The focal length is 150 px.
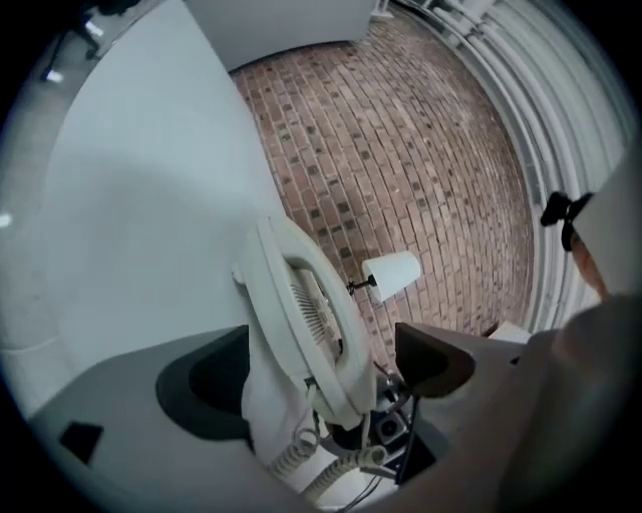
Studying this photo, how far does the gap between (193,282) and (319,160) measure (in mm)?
611

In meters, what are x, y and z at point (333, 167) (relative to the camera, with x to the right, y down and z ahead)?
(0.041, -0.345, 0.564)

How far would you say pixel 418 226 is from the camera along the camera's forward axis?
0.598 meters

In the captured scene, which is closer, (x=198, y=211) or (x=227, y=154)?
(x=198, y=211)

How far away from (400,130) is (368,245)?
1.852 feet

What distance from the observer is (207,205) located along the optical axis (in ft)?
0.512

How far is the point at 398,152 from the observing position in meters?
0.553

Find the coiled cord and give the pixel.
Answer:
(302, 455)

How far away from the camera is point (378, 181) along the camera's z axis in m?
0.572

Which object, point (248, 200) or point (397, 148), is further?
point (397, 148)

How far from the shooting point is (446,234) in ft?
1.978

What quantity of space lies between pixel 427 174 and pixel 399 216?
257 mm

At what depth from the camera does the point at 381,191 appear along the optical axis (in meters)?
0.578

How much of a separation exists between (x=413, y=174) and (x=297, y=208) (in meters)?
0.530

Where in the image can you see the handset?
(302, 322)

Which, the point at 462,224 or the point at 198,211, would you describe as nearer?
the point at 198,211

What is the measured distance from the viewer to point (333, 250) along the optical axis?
1.998 feet

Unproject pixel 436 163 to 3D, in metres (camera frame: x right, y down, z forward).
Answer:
(0.539, -0.424, 0.557)

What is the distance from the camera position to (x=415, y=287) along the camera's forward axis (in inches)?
25.05
